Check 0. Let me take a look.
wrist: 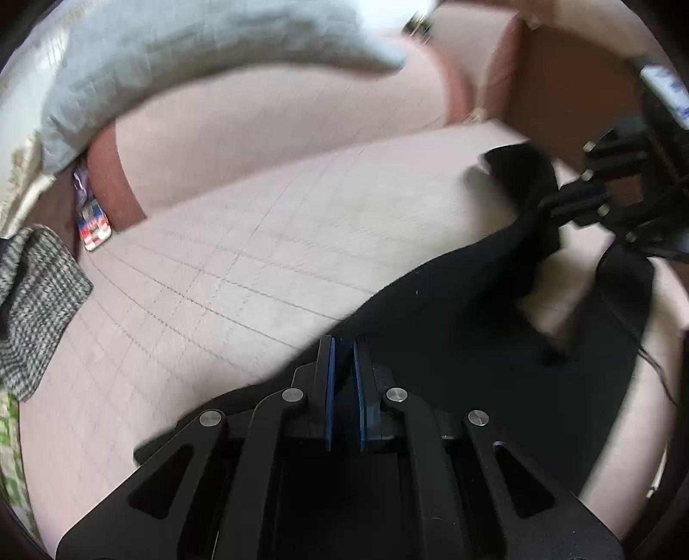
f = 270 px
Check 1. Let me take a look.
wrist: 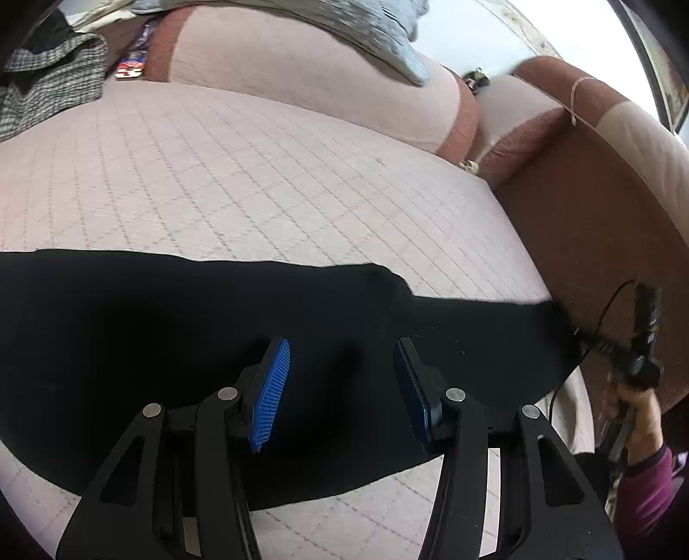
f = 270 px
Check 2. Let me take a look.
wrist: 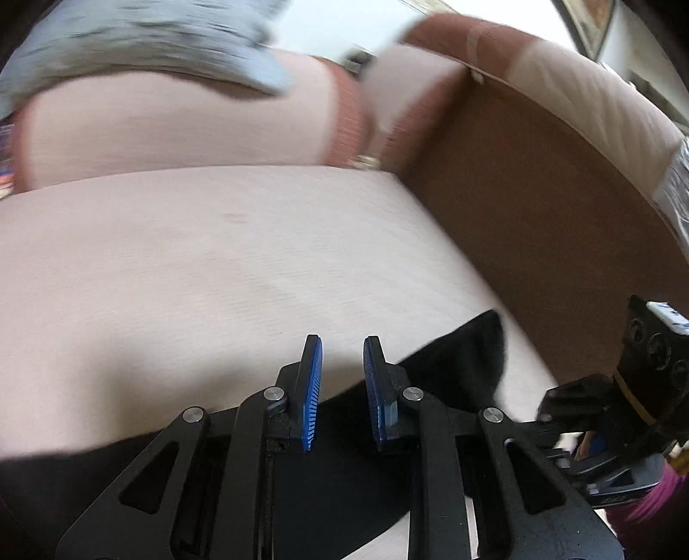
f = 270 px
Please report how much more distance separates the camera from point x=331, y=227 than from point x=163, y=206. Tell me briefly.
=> Approximately 9.4 cm.
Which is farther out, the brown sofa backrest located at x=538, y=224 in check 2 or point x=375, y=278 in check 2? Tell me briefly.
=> My answer is the brown sofa backrest located at x=538, y=224 in check 2.
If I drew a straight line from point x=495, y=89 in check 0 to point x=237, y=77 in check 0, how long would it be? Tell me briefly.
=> approx 57.5 cm
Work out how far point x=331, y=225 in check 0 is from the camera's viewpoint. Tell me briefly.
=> 27.0 cm, roughly.
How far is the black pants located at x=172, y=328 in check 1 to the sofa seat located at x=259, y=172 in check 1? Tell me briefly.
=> Estimated: 18.6 cm.
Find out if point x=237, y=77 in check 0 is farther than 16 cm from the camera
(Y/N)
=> Y
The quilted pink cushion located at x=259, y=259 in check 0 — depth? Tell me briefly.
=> About 24.8 cm from the camera.
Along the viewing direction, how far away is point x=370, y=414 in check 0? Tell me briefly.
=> 7.1 cm or so.
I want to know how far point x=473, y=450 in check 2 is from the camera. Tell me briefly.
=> Depth: 6.4 cm.
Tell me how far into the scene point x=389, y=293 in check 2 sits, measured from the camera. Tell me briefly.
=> 32.5 cm from the camera.
